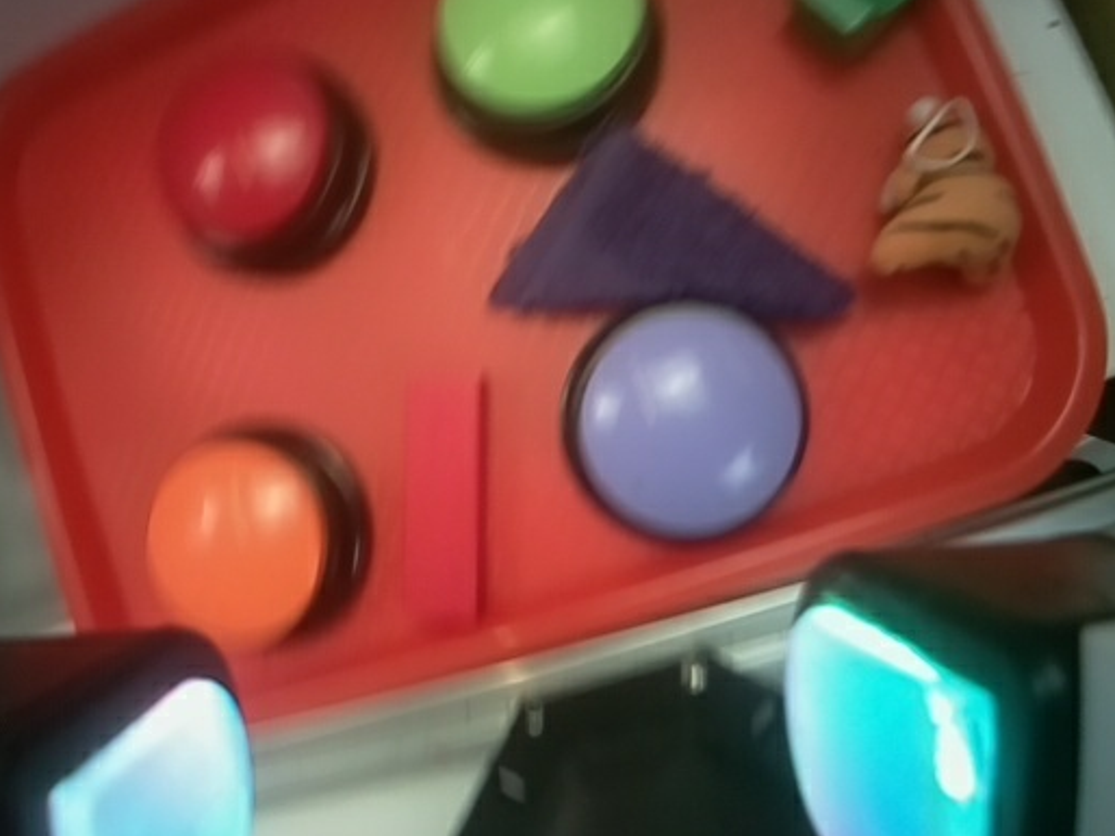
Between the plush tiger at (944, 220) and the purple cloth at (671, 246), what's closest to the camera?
It's the plush tiger.
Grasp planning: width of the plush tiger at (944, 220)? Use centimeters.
It's about 4.0 centimeters across.
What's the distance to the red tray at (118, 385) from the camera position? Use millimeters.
Approximately 302 millimeters.
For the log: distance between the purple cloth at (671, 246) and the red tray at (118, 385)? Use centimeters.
roughly 23.6 centimeters
